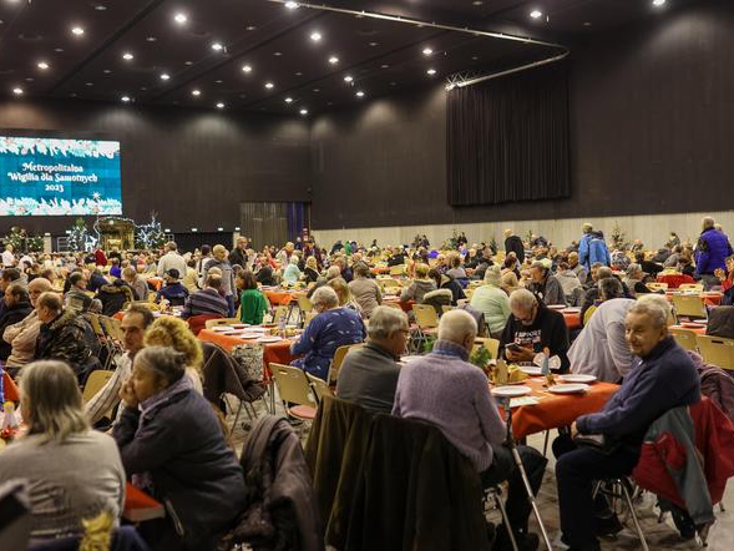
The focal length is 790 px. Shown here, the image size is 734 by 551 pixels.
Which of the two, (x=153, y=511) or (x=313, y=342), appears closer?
(x=153, y=511)

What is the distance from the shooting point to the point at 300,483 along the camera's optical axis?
294 centimetres

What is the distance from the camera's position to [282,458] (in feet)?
9.90

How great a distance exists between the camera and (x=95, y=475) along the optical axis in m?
2.38

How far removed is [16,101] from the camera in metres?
26.3

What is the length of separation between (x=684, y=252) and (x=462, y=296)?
4.60 metres

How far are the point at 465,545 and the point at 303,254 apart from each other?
16.8 metres

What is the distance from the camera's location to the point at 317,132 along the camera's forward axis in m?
32.0

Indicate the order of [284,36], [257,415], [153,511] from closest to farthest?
[153,511]
[257,415]
[284,36]

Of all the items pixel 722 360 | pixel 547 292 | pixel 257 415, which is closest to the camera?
pixel 722 360

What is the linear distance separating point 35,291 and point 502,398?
400 cm

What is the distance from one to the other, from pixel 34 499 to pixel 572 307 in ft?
25.6

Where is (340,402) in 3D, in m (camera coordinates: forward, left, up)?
(3.66, 0.12, -0.59)

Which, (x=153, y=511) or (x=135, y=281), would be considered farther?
(x=135, y=281)

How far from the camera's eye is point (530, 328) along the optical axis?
218 inches

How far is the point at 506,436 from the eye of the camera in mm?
3474

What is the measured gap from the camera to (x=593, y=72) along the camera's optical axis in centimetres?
2132

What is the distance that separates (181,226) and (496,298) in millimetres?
23343

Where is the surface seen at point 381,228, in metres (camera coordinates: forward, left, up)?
(29.06, -0.55, 1.72)

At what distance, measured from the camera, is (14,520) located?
4.22ft

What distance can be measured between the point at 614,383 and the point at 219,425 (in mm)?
2812

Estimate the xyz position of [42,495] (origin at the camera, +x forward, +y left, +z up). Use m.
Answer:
(2.31, 0.95, -0.64)

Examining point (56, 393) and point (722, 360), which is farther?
point (722, 360)
